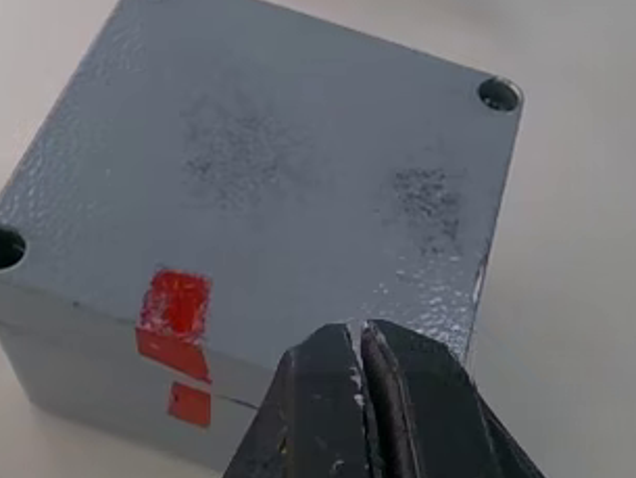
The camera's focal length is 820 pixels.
How far does the camera sit from the lid @ (255, 161)? I need it in cm. No need to be exact. Answer in JSON. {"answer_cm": 14}
How much distance separates the camera from the spot at pixel (372, 337)? I need it in cm. No need to be exact. Answer in JSON. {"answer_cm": 9}
How much distance lies between the spot at pixel (470, 397) and the spot at pixel (282, 309), point to point? I need it in cm. No need to be exact. Answer in JSON. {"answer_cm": 5}
How far is the lid @ (255, 161) located from the spot at pixel (278, 257)? I need it in cm. No need to be exact. Answer in JSON. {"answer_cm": 2}
